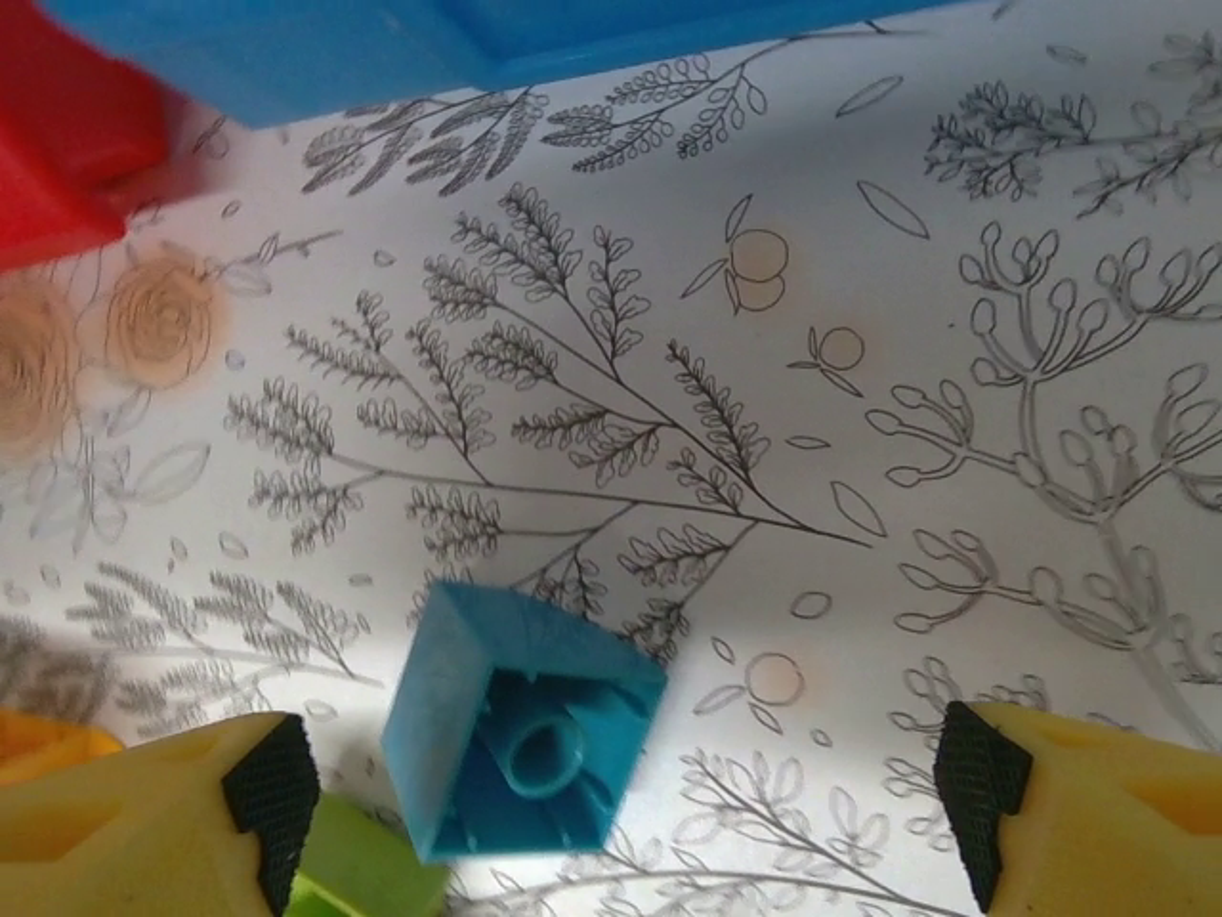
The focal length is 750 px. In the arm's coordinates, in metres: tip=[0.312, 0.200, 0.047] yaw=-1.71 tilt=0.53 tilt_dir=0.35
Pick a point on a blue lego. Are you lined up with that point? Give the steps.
Blue lego: pixel (524, 707)
Spot straight below the gripper: (665, 689)
Error right in the picture ≈ -0.018 m
Error up in the picture ≈ -0.001 m
Picture right, in the arm's axes = (cos(yaw), sin(yaw)) = (cos(-1.71), sin(-1.71)) = (-0.139, -0.990)
Picture up, in the arm's axes = (-sin(yaw), cos(yaw)) = (0.990, -0.139)
Move = error right × picture right + error up × picture up = -0.018 × (-0.139, -0.990) + (-0.001) × (0.990, -0.139) = (0.002, 0.018) m
Goal = tip + move = (0.312, 0.200) + (0.002, 0.018) = (0.314, 0.218) m
Distance to move = √(0.002² + 0.018²) = 0.018 m
Lined up (within 0.02 m)? 0.018 < 0.02, so yes
